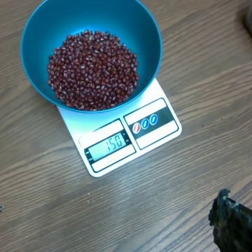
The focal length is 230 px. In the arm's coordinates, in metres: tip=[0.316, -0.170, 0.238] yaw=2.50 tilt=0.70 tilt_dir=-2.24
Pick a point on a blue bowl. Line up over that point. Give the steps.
Blue bowl: at (33, 42)
Going straight down, the gripper lands at: (101, 189)
Offset right in the picture ≈ -0.091 m
Offset up in the picture ≈ 0.182 m
Picture right, in the arm's axes = (cos(yaw), sin(yaw)) = (cos(2.50), sin(2.50)) = (-0.801, 0.598)
Picture up, in the arm's axes = (-sin(yaw), cos(yaw)) = (-0.598, -0.801)
Move = offset right * picture right + offset up * picture up = -0.091 * (-0.801, 0.598) + 0.182 * (-0.598, -0.801) = (-0.036, -0.200) m
Target = tip + move = (0.316, -0.170) + (-0.036, -0.200) = (0.280, -0.370) m
Distance to move = sqrt((-0.036)^2 + (-0.200)^2) = 0.203 m
Lined up already (within 0.02 m)? 0.203 >= 0.02, so no
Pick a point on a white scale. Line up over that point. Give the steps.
White scale: at (152, 129)
Going straight down, the gripper lands at: (101, 189)
Offset right in the picture ≈ 0.073 m
Offset up in the picture ≈ 0.086 m
Picture right, in the arm's axes = (cos(yaw), sin(yaw)) = (cos(2.50), sin(2.50)) = (-0.801, 0.598)
Picture up, in the arm's axes = (-sin(yaw), cos(yaw)) = (-0.598, -0.801)
Move = offset right * picture right + offset up * picture up = 0.073 * (-0.801, 0.598) + 0.086 * (-0.598, -0.801) = (-0.110, -0.025) m
Target = tip + move = (0.316, -0.170) + (-0.110, -0.025) = (0.206, -0.195) m
Distance to move = sqrt((-0.110)^2 + (-0.025)^2) = 0.113 m
Lined up already (within 0.02 m)? 0.113 >= 0.02, so no
